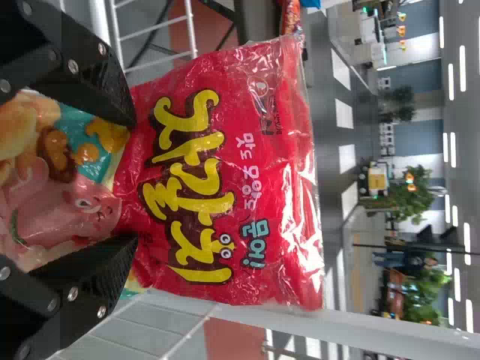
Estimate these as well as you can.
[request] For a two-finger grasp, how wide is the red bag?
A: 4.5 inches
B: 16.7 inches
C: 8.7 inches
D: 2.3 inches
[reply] A
